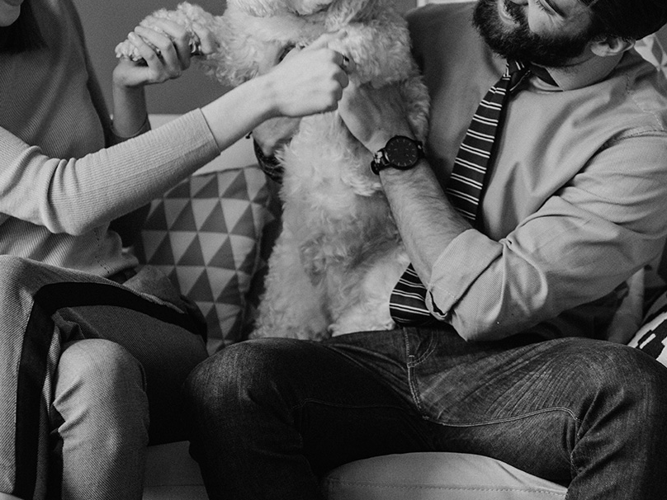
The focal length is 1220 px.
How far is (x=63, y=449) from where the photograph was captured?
4.43ft

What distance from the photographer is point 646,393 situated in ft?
4.63

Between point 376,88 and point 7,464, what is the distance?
76 centimetres

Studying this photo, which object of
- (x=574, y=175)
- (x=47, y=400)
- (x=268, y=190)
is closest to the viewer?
(x=47, y=400)

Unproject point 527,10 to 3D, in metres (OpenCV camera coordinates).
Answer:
(0.26, -0.32, 1.64)

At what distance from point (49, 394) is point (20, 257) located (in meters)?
0.20

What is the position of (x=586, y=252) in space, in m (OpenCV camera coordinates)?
(0.33, 0.00, 1.59)

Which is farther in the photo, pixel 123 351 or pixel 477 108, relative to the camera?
pixel 477 108

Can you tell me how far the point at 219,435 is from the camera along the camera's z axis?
4.75 feet

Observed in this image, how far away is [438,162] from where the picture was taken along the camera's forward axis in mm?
1786

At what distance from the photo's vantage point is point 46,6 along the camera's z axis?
179 cm

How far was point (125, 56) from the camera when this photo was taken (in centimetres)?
174

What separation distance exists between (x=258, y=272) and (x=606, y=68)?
2.17 ft

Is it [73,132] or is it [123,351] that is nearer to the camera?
[123,351]

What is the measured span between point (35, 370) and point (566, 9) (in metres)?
0.82

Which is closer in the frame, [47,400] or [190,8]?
[47,400]

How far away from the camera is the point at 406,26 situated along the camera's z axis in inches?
71.2

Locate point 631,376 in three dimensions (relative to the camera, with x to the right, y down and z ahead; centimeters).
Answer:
(35, 15, 143)

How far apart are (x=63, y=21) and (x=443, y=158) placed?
592mm

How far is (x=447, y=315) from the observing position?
1618 mm

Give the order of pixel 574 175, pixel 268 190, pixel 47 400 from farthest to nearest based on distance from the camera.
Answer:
pixel 268 190, pixel 574 175, pixel 47 400

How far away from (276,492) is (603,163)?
0.61m

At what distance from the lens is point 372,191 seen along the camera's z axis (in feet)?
5.78
